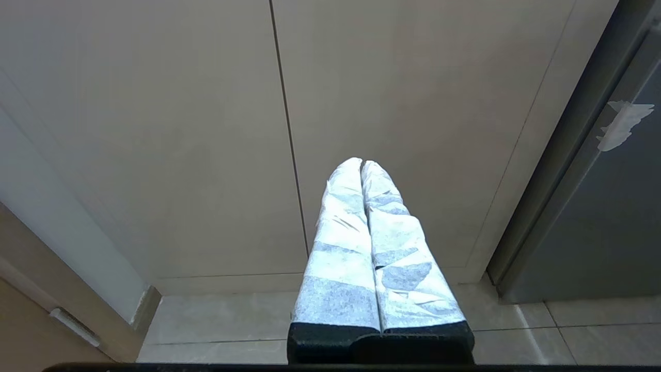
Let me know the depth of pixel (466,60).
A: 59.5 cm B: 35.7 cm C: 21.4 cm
A
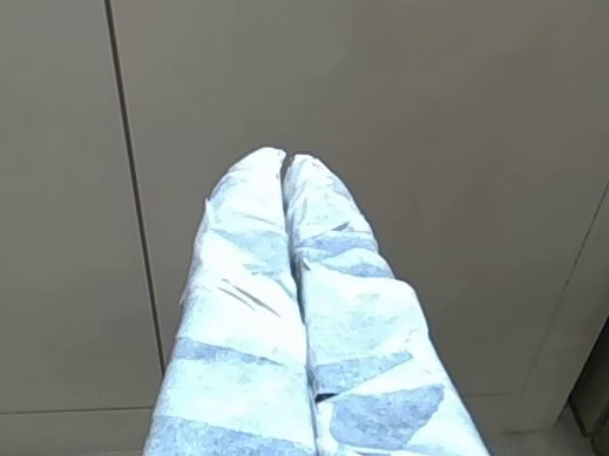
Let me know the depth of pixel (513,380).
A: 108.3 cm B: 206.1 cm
A
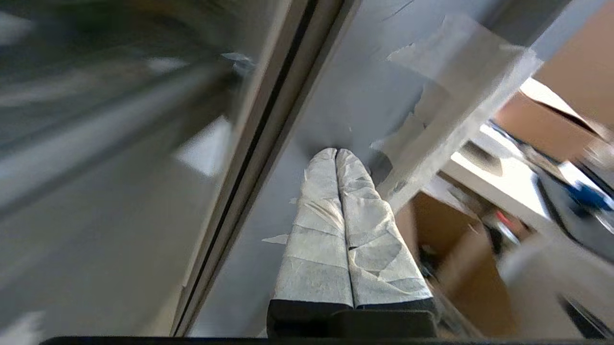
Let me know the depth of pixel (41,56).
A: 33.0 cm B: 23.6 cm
A
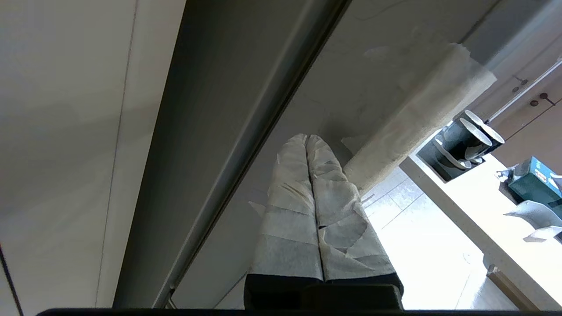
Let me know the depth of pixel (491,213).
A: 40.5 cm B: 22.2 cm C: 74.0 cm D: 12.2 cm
C
